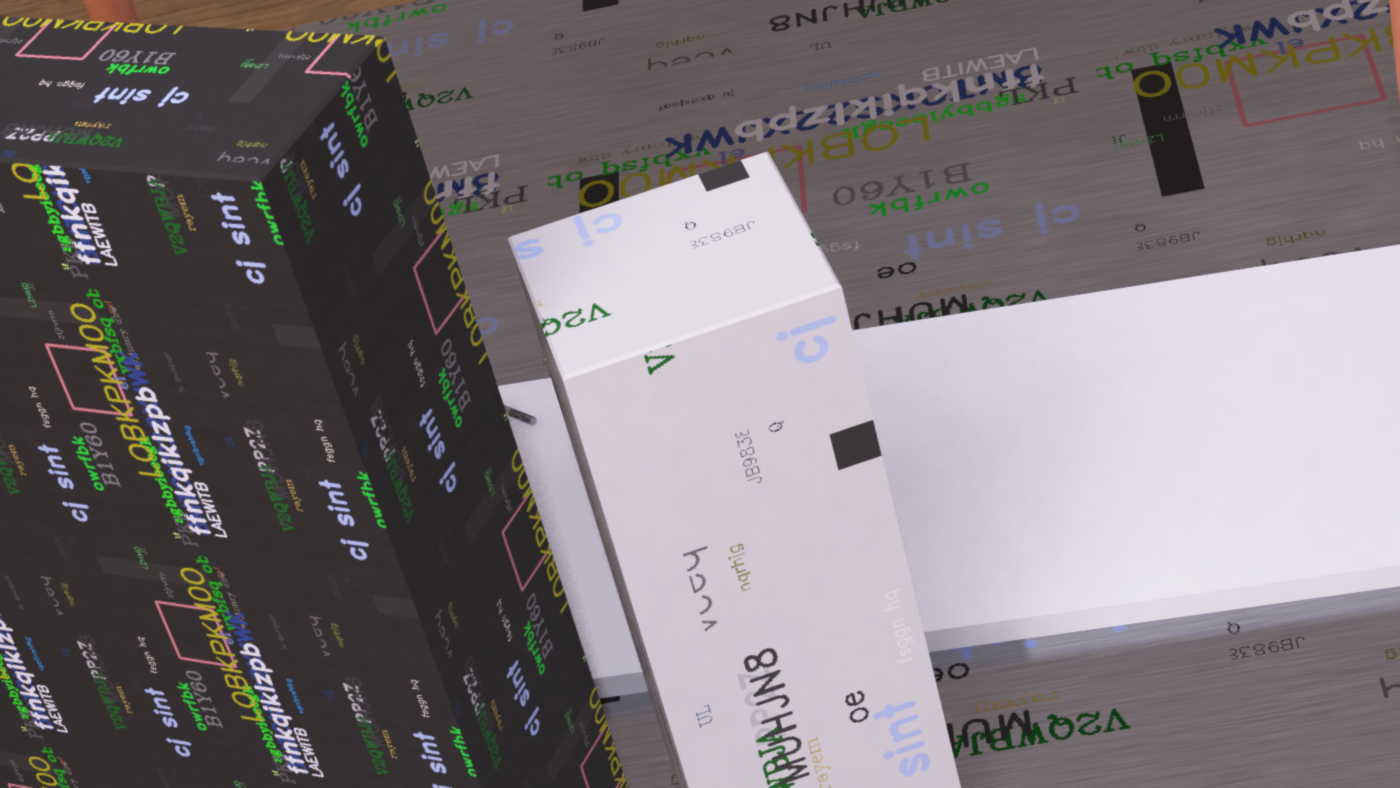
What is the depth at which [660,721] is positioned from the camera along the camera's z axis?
35.56 inches

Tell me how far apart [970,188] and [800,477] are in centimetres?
35.0

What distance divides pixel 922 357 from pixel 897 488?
0.066m

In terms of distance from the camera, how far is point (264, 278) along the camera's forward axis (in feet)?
2.266

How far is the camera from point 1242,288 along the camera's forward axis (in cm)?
104.1

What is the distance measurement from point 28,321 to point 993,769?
316mm

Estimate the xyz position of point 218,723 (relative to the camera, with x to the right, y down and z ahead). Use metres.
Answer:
(-0.121, 0.083, 0.806)

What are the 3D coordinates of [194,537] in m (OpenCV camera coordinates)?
(-0.120, 0.034, 0.761)

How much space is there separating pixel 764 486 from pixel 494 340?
336mm

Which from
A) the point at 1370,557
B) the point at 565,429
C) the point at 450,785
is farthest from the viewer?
the point at 565,429

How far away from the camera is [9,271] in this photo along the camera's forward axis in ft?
2.380

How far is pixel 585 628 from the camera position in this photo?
97.9cm

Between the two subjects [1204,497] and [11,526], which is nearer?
[11,526]

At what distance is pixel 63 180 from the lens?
0.697 meters

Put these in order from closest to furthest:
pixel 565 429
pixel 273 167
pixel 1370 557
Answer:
pixel 273 167 → pixel 1370 557 → pixel 565 429

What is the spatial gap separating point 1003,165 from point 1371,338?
0.594ft

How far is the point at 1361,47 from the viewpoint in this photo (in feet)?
3.775

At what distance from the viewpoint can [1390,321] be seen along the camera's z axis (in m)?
1.011

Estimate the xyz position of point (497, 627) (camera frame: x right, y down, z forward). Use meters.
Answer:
(-0.049, 0.056, 0.778)

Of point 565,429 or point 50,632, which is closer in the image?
point 50,632

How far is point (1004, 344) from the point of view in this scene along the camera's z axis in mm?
1045

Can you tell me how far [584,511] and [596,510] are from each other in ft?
0.593

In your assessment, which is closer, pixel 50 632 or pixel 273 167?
pixel 273 167
